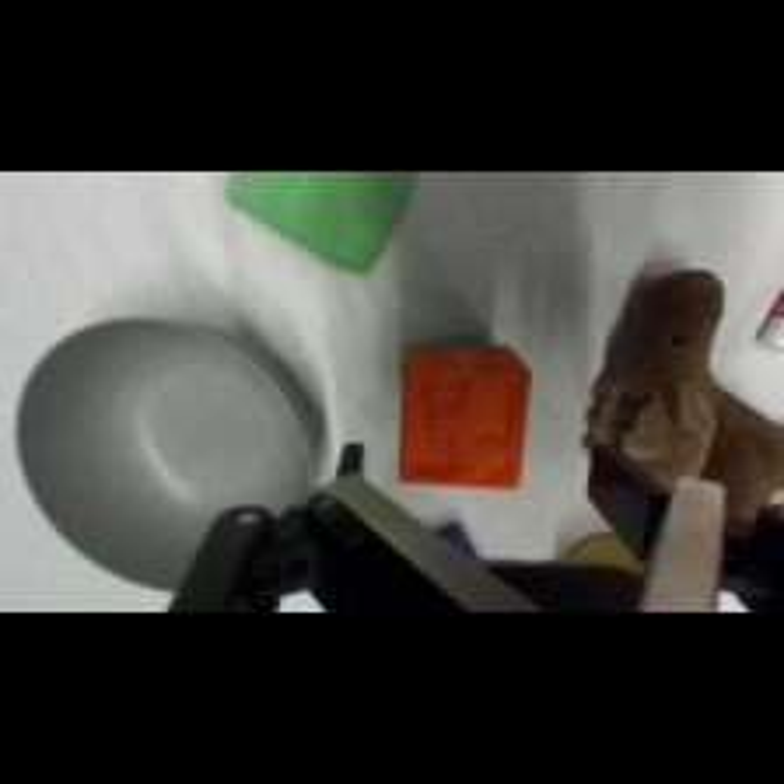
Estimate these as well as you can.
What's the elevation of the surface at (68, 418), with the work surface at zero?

42 mm

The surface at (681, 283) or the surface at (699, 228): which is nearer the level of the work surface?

the surface at (699, 228)

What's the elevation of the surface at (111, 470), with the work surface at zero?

24 mm

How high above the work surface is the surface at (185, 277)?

0 mm

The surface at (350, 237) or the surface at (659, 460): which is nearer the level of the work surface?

the surface at (350, 237)

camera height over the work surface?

280 mm

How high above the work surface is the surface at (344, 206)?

33 mm

